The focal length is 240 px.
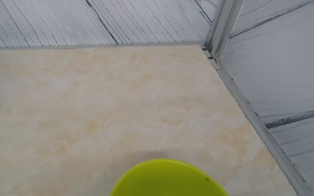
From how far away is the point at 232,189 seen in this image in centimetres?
27.5

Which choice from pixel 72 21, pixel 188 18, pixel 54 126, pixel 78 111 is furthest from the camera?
pixel 188 18

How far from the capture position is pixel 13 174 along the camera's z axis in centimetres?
23.2

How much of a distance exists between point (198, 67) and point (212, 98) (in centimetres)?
7.0

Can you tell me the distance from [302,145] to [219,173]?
149 millimetres

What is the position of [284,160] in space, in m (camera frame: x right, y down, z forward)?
(0.166, 0.077, 0.340)

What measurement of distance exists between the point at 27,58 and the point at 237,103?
0.342 m

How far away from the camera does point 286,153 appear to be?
37.1 centimetres

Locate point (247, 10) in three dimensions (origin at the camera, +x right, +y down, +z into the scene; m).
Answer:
(0.153, -0.142, 0.442)

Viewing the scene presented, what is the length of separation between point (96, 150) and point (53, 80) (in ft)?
0.438

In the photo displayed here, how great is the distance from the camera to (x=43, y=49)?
1.306ft

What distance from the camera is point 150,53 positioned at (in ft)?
1.405

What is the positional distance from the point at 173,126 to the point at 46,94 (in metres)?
0.181

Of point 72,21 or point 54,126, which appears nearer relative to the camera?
point 54,126

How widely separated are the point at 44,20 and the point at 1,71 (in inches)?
4.39

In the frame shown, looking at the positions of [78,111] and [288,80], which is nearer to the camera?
[78,111]

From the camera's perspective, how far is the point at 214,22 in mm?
483

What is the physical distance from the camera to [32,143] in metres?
0.261

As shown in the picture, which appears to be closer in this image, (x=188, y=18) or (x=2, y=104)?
(x=2, y=104)

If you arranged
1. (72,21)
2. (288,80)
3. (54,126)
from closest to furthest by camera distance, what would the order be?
(54,126), (288,80), (72,21)

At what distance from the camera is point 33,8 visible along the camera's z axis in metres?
0.371

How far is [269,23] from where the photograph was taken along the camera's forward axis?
1.317ft

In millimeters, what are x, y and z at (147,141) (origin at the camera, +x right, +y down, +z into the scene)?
(-14, 51, 296)
